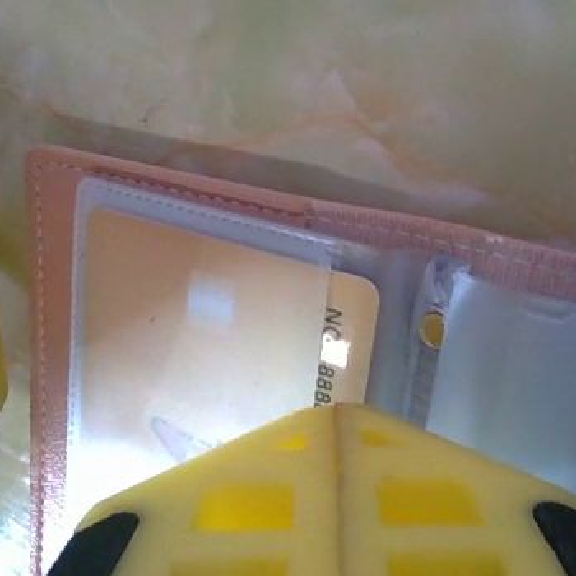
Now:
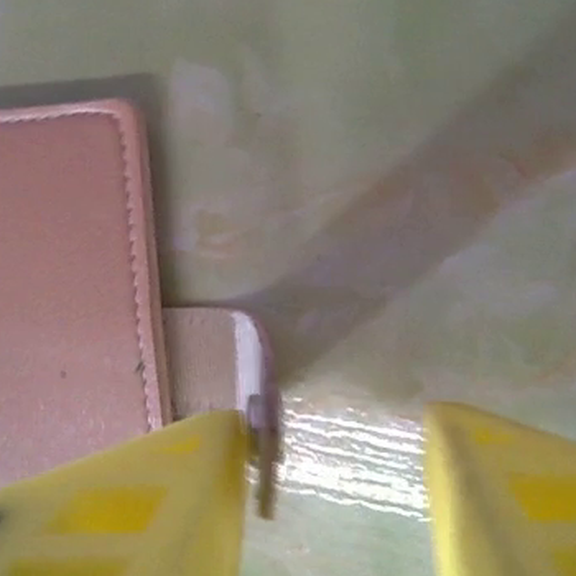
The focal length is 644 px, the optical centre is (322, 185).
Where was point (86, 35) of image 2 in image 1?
out of view
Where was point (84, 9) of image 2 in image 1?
out of view
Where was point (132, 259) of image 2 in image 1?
out of view
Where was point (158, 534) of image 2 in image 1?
on the gripper
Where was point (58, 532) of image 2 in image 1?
on the gripper
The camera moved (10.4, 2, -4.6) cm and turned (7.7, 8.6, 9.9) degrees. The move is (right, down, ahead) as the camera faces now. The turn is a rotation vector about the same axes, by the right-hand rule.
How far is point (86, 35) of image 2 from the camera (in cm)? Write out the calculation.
Match in image 1: out of view, so can't triangulate
Depth by eye ≈ 12.8 cm
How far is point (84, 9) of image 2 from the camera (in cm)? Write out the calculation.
Match in image 1: out of view, so can't triangulate
Depth by eye ≈ 12.8 cm
